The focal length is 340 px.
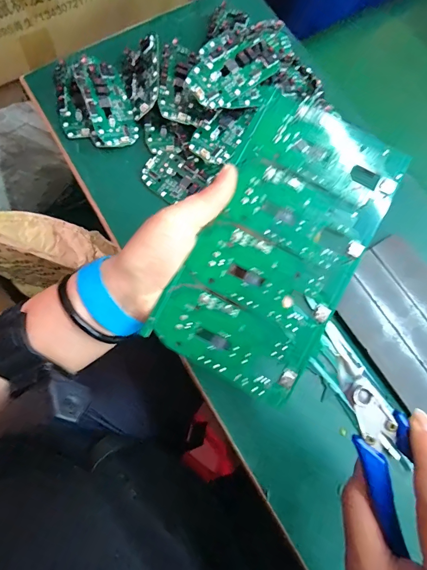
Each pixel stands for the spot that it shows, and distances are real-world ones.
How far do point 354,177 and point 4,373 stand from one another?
27.7 cm

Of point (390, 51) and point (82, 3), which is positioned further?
point (82, 3)

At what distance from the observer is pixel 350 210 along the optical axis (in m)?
0.23

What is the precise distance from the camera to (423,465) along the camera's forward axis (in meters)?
0.17

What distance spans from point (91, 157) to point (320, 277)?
10.77 inches

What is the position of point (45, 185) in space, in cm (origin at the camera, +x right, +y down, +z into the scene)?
(-35.3, -21.0, 72.5)

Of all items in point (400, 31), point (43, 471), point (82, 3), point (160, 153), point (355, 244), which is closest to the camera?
point (355, 244)

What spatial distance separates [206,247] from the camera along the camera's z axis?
0.772 feet

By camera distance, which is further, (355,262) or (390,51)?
(390,51)

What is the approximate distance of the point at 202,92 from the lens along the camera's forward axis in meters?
0.31

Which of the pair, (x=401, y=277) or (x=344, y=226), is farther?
(x=401, y=277)

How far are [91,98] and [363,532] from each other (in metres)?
0.41

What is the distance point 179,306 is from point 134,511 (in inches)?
8.40

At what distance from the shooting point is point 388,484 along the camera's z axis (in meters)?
0.19

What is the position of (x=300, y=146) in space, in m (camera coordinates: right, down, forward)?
(0.060, -0.095, 0.235)

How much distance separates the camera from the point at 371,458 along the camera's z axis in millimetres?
195

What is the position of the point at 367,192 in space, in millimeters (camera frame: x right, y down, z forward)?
(104, -63, 233)

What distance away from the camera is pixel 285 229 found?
0.768 feet

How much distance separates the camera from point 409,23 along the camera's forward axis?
0.43 metres

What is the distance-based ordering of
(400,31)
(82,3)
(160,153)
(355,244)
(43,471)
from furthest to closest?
(82,3) > (400,31) > (160,153) > (43,471) > (355,244)

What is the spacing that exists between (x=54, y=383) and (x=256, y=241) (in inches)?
6.46

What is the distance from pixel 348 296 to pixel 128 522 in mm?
283

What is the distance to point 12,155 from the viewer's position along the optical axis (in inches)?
23.89
